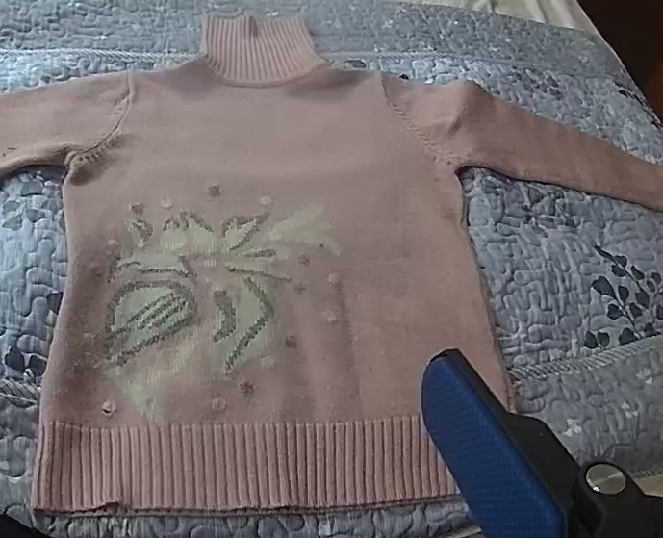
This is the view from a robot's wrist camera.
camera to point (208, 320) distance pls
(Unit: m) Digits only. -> 0.541
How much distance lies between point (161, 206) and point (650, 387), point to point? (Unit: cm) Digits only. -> 59.6
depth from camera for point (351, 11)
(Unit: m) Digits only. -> 0.885
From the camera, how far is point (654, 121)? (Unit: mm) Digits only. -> 919
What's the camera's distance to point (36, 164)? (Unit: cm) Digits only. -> 58.0
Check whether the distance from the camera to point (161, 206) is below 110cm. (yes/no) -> yes
